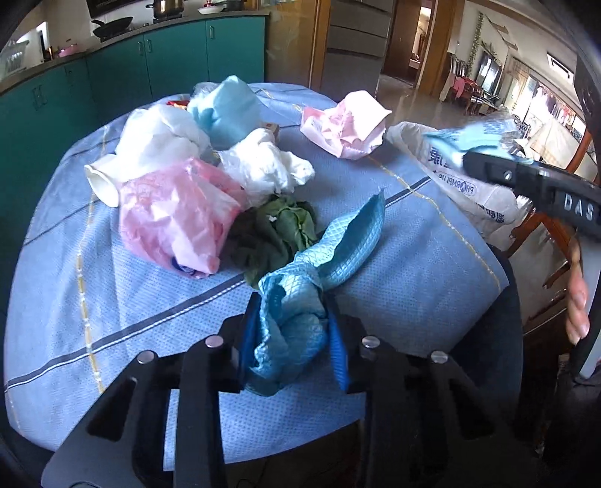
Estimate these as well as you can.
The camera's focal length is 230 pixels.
crumpled blue quilted cloth pixel - [319, 263]
far object the point at [364, 151] vs the point at [286, 325] - the point at [364, 151]
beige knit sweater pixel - not visible
distance from the point at [107, 324] to the point at [167, 350] - 0.053m
table (x, y) - [113, 300]
white paper cup (x, y) - [100, 180]
